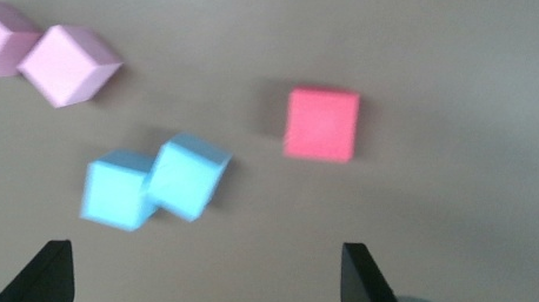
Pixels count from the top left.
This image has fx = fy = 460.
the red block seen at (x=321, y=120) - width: 6.2 cm
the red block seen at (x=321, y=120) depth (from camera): 42.2 cm
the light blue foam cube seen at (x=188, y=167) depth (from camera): 45.1 cm
